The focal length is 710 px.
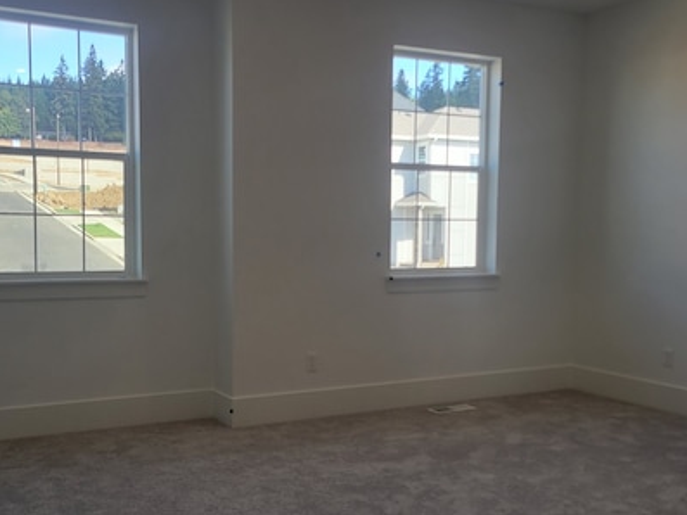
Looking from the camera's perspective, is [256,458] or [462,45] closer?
[256,458]

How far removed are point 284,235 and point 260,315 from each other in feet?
1.75

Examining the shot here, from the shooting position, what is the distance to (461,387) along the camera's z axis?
529 centimetres

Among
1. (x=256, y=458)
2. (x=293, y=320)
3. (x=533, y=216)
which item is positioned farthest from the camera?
(x=533, y=216)

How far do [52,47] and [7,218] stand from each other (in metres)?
1.06

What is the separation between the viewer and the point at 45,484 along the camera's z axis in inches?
131

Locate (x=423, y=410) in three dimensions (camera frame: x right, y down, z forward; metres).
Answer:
(0.55, 1.06, 4.95)

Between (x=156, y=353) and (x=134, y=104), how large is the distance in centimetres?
157

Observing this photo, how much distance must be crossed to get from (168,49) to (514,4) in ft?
8.43

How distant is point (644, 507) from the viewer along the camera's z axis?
327 centimetres

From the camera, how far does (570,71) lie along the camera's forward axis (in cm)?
571

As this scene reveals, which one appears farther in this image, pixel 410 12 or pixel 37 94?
pixel 410 12

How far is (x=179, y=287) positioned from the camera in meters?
4.55

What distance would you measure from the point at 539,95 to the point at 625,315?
1774mm

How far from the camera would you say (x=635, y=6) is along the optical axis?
5343mm

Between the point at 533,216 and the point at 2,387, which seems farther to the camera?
the point at 533,216

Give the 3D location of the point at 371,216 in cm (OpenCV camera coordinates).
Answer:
(18, -27, 492)

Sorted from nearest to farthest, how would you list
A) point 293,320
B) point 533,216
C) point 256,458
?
point 256,458
point 293,320
point 533,216

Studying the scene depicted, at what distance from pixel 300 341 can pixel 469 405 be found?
4.51 feet

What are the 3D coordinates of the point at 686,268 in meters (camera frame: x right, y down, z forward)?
(2.32, 0.08, 5.02)

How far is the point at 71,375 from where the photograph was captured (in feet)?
13.9

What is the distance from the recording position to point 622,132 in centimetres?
547

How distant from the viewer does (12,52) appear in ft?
13.5
